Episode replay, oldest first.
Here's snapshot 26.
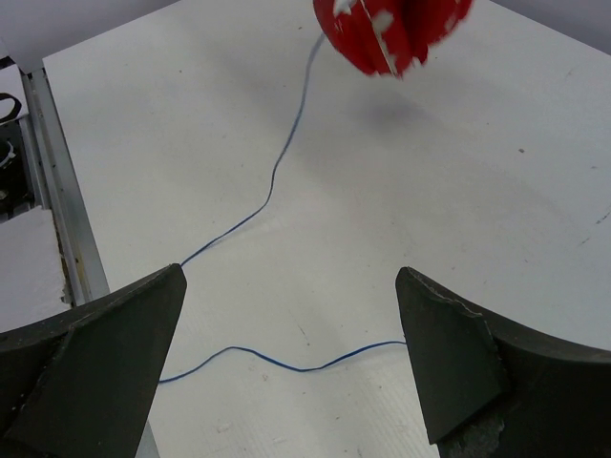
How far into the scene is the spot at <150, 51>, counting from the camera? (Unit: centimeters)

67.8

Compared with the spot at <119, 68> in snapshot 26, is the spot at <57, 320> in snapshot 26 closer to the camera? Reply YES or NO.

YES.

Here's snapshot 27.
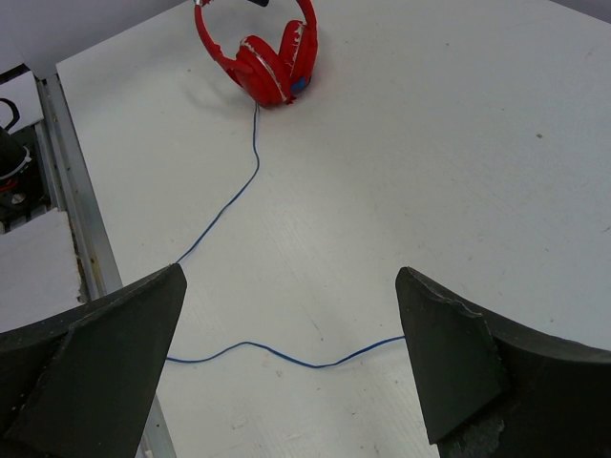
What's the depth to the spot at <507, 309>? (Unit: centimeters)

32.2

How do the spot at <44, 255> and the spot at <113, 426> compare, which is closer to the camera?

spot at <113, 426>

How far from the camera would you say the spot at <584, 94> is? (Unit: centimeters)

43.5

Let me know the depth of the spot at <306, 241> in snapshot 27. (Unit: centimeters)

40.0

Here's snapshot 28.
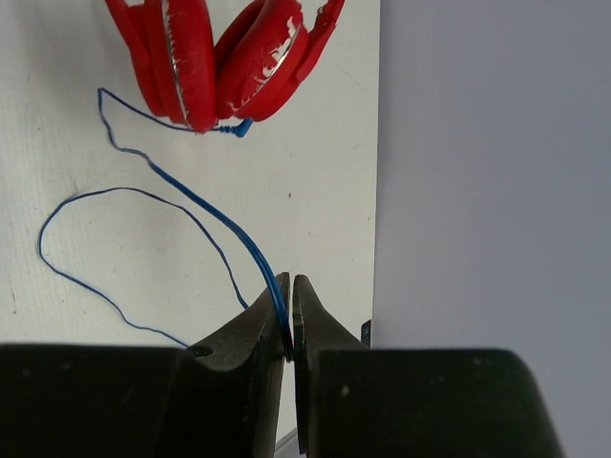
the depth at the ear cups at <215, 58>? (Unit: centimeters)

23.2

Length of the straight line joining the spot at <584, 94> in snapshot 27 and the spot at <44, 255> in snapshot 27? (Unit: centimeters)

68.1

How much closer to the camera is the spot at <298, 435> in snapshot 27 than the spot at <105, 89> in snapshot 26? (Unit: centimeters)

33.2

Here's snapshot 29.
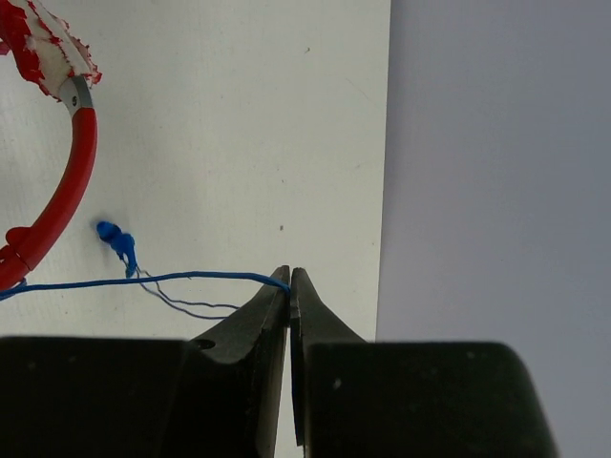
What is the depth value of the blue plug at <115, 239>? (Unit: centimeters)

30.8

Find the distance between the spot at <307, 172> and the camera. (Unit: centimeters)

45.8

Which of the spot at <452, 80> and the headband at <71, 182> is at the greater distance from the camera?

spot at <452, 80>

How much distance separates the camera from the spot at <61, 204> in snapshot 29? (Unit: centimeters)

13.8

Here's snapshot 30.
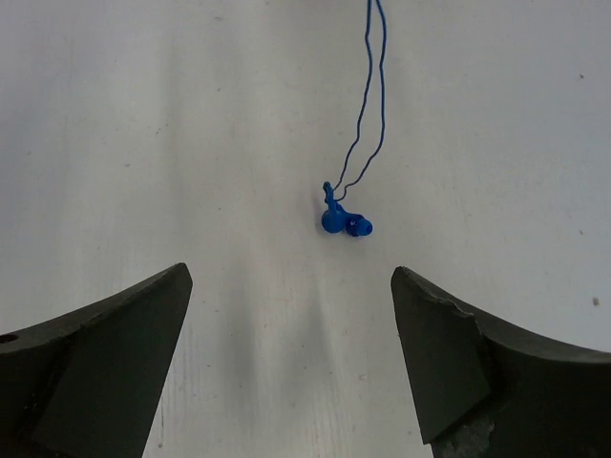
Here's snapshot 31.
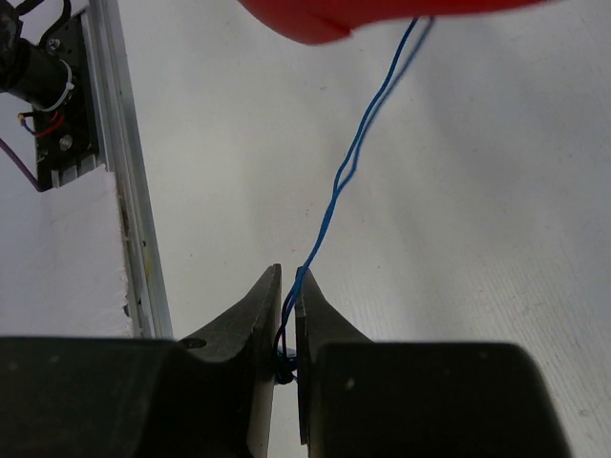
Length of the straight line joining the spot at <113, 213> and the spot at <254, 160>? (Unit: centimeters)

17.3

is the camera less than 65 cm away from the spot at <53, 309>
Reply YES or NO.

YES.

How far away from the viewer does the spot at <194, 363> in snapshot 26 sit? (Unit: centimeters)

34.9

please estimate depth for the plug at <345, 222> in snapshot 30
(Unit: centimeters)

27.1

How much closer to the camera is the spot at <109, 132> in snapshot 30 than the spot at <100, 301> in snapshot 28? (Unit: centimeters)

8.7

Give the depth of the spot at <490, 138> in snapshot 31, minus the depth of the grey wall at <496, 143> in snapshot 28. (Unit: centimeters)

-25.9

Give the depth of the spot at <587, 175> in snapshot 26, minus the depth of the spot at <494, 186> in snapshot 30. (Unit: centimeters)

9.5

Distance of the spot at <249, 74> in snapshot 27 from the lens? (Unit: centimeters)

48.3

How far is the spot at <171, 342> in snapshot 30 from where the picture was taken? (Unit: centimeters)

13.0

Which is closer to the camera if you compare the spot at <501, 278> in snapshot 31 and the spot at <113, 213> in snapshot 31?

spot at <501, 278> in snapshot 31

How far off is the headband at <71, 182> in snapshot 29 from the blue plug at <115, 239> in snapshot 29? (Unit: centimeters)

18.2

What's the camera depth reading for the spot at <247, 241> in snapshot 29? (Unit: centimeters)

41.1

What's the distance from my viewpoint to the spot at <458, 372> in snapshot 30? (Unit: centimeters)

8.6

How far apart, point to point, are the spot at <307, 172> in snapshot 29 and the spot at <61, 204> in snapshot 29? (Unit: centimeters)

34.0

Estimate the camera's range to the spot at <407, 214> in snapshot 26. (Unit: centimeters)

40.6

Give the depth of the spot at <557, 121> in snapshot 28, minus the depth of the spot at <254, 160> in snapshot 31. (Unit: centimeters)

13.1

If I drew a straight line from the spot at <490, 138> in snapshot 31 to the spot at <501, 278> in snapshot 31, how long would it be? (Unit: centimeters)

10.0

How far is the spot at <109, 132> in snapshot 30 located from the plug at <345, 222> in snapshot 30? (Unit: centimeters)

18.5

